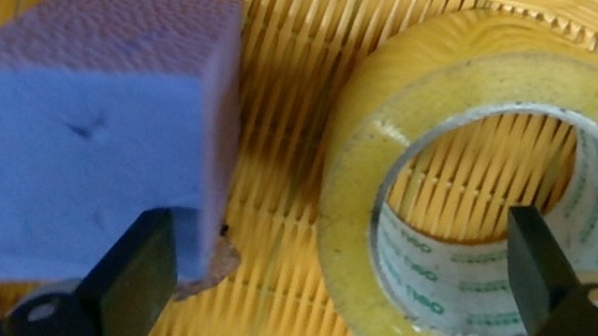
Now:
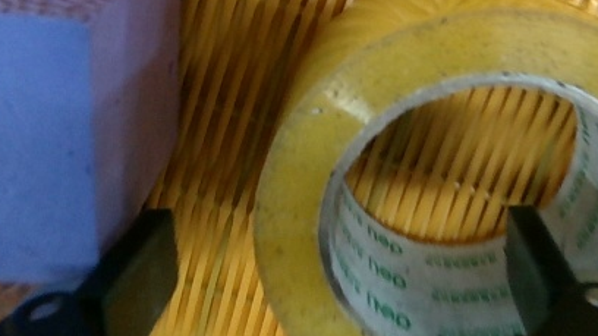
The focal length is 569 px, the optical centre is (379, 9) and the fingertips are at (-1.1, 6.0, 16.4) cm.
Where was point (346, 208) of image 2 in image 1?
[384, 215]
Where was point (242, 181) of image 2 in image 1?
[292, 194]
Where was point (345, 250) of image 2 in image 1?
[387, 249]
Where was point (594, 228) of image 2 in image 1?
[593, 225]
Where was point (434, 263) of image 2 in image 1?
[459, 260]
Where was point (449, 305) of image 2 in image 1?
[473, 295]
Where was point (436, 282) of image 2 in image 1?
[461, 276]
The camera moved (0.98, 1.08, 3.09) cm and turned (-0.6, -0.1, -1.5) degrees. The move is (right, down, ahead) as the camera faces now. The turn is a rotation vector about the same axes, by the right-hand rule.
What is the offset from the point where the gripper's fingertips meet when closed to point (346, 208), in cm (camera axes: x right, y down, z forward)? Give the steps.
Same point in image 1: (384, 215)
Lens distortion: small
Without the rotation = (384, 215) rotated by (0.6, 0.1, 1.5) degrees = (380, 208)
Disparity in x = 380 - 346 = 34 px
Pixels from centre = 380 - 379 = 1 px
Depth = (focal length * move right - pixels from centre * move ahead) / disparity = (569 * 0.98 - 1 * 3.09) / 34 = (557.62 - 3.09) / 34 = 554.53 / 34 = 16.3 cm
Right of the camera = (x - centre x) * depth / focal length = (346 - 379) * 16.3 / 569 = -0.9 cm
Down from the camera = (y - centre y) * depth / focal length = (208 - 9) * 16.3 / 569 = 5.7 cm
From the fingertips = (right, down, depth) - fingertips = (-0.9, 5.7, 16.3) - (-1.1, 6.0, 16.4) = (0.2, -0.3, -0.1) cm
Between the fingers? yes
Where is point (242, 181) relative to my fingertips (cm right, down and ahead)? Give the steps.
Same point in image 1: (292, 194)
Lens distortion: small
Without the rotation = (292, 194) rotated by (0.6, 0.1, 1.5) degrees = (289, 185)
Disparity in x = 289 - 242 = 47 px
Pixels from centre = 289 - 379 = -90 px
Depth = (focal length * move right - pixels from centre * move ahead) / disparity = (569 * 0.98 - (-90) * 3.09) / 47 = (557.62 - (-278.1)) / 47 = 835.72 / 47 = 17.8 cm
Right of the camera = (x - centre x) * depth / focal length = (242 - 379) * 17.8 / 569 = -4.3 cm
Down from the camera = (y - centre y) * depth / focal length = (181 - 9) * 17.8 / 569 = 5.4 cm
From the fingertips = (right, down, depth) - fingertips = (-4.3, 5.4, 17.8) - (-1.1, 6.0, 16.4) = (-3.2, -0.6, 1.4) cm
Between the fingers? no
